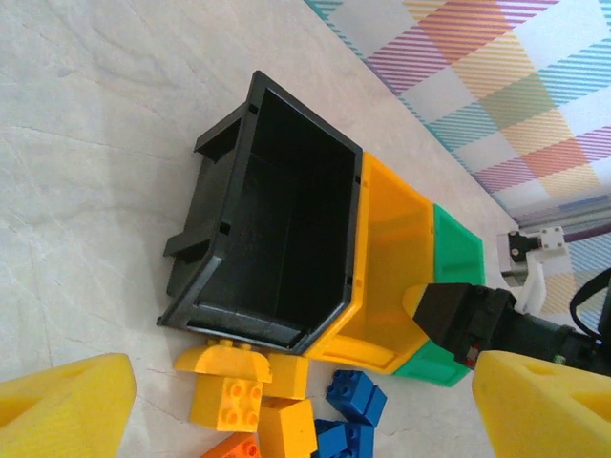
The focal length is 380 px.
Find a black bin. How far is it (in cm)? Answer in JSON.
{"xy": [263, 250], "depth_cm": 33.2}
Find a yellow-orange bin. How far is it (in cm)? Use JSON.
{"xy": [402, 236], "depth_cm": 40.6}
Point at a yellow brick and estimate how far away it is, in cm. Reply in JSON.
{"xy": [289, 367], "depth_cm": 29.1}
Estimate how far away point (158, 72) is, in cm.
30.4
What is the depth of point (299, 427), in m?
0.28
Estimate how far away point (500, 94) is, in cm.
58.6
